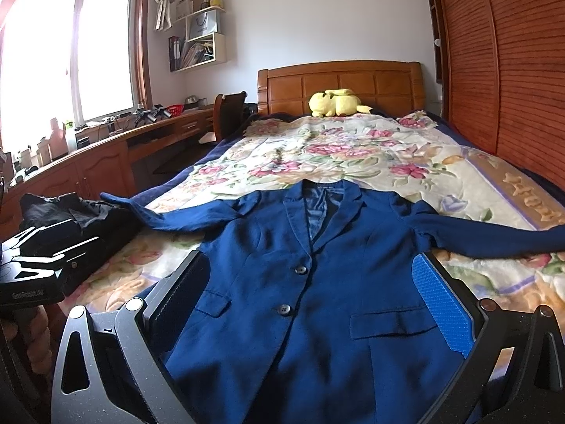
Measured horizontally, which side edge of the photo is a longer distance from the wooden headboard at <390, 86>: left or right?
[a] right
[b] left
b
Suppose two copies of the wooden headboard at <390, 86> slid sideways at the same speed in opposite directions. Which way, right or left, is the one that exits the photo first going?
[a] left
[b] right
b
